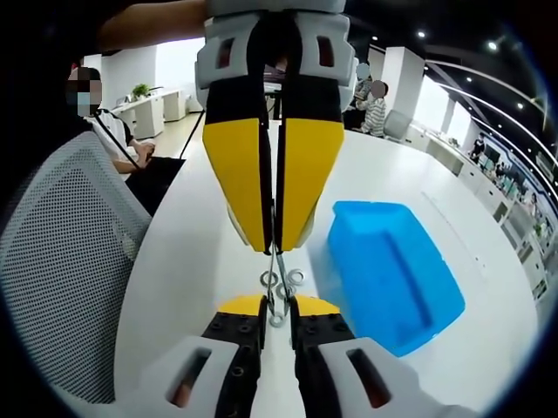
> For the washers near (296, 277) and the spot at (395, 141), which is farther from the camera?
The more distant is the spot at (395, 141).
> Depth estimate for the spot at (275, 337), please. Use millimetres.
That's 131 millimetres.
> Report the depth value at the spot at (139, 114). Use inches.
Estimated at 82.2 inches.
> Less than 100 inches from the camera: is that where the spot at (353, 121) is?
Yep.
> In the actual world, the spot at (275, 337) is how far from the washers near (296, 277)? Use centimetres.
About 6.6 centimetres, straight-line.
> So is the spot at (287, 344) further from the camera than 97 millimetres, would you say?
Yep.
